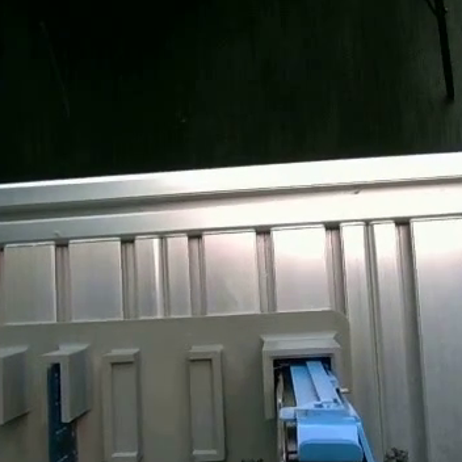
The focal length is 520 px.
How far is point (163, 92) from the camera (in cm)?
110.2
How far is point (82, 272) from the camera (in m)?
0.295
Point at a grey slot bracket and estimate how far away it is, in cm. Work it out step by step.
Position in the image: (0, 370)
Edges: (1, 348), (1, 424)
Size in pixels = 424 - 348 = 76 px
Actual size ≈ 3.9 cm
Depth = focal length · actual size / size in pixels = 520 · 3.9 / 76 = 26.7 cm
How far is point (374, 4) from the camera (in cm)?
108.9
